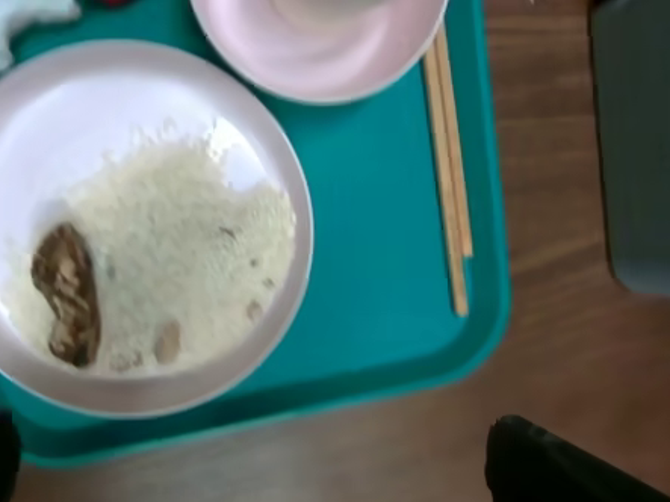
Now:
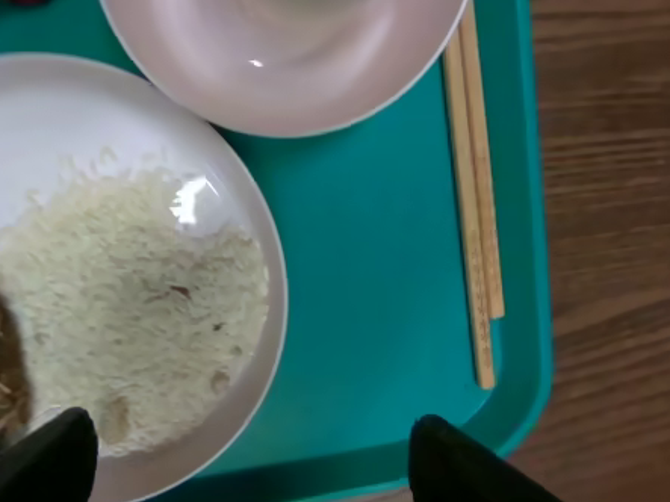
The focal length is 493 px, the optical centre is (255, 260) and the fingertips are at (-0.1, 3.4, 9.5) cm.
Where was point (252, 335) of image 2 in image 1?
[281, 270]
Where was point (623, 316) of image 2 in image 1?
[557, 260]
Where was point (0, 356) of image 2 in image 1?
[83, 282]
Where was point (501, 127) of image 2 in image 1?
[465, 109]
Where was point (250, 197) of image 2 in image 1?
[283, 156]
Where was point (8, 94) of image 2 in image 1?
[98, 73]
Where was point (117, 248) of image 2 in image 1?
[177, 197]
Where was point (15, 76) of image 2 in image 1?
[107, 59]
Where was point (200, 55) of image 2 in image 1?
[240, 42]
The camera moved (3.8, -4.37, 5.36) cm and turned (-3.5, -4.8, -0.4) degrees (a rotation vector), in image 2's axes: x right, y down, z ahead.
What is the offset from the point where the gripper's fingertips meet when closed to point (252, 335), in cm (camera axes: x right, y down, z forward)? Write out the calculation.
In image 1: (281, 270)
Lens distortion: small
Corrected for the turn = (281, 270) rotated by (3.5, 4.8, 0.4) degrees = (323, 240)
Parallax in y = 240 - 335 = -95 px
Pixels from centre = 240 - 260 = -20 px
Depth = (focal length * move down - pixels from centre * move ahead) / parallax = (493 * (-4.37) - (-20) * 5.36) / (-95) = (-2154.41 - (-107.2)) / (-95) = -2047.21 / (-95) = 21.5 cm
Right of the camera = (x - centre x) * depth / focal length = (252 - 255) * 21.5 / 493 = -0.1 cm
Down from the camera = (y - centre y) * depth / focal length = (335 - 260) * 21.5 / 493 = 3.3 cm
Offset = (right, down, depth) - fingertips = (-0.1, 3.3, 21.5) - (-0.1, 3.4, 9.5) = (0.0, -0.1, 12.0) cm
Between the fingers? no
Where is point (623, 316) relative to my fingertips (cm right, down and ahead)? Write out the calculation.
In image 1: (557, 260)
Lens distortion: small
Corrected for the turn = (557, 260) rotated by (3.5, 4.8, 0.4) degrees = (618, 231)
Parallax in y = 231 - 316 = -85 px
Pixels from centre = 231 - 260 = -29 px
Depth = (focal length * move down - pixels from centre * move ahead) / parallax = (493 * (-4.37) - (-29) * 5.36) / (-85) = (-2154.41 - (-155.44)) / (-85) = -1998.97 / (-85) = 23.5 cm
Right of the camera ≈ 17.8 cm
Down from the camera ≈ 2.7 cm
Offset = (right, down, depth) - fingertips = (17.8, 2.7, 23.5) - (-0.1, 3.4, 9.5) = (17.9, -0.7, 14.0) cm
Between the fingers? no
